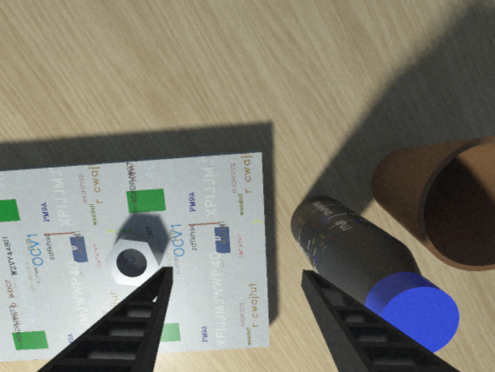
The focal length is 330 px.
**Question:** In the end effector frame, what up/down move lines me up with the surface at <336, 43>?
**Answer:** up: 10.0 centimeters

**Question:** In the end effector frame, what up/down move lines me up with the surface at <365, 77>?
**Answer:** up: 7.8 centimeters

**Question:** my fingertips and the book, less than 8 centimeters apart? Write 1 for yes and 0 for no.
**Answer:** 0

